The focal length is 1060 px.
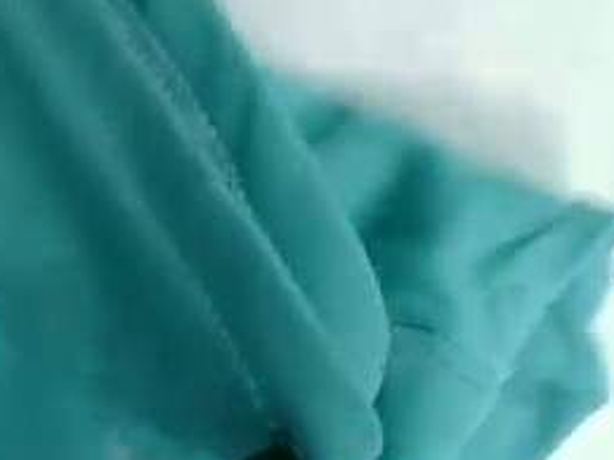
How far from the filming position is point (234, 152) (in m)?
0.152

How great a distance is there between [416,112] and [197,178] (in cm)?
4.5

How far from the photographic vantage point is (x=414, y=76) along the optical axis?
0.575 ft

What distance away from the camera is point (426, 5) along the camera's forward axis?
0.173 meters

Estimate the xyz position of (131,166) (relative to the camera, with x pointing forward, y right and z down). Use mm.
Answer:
(150, -24, -9)

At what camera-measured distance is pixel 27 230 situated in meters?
0.154

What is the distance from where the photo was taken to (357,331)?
15.1cm

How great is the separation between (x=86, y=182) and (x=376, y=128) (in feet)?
0.148

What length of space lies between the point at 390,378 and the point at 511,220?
0.031 meters

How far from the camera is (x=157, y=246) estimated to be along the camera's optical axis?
0.495ft

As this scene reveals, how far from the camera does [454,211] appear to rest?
0.525 feet

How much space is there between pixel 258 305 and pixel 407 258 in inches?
1.02

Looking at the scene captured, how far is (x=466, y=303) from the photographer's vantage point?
15.8 cm

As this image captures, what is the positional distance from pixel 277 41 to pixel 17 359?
0.210 feet

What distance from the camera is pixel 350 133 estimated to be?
0.166 metres

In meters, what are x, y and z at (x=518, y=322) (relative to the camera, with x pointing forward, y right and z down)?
(0.162, 0.033, 0.014)

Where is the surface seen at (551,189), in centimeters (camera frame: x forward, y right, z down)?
(17.9, 4.1, -0.7)
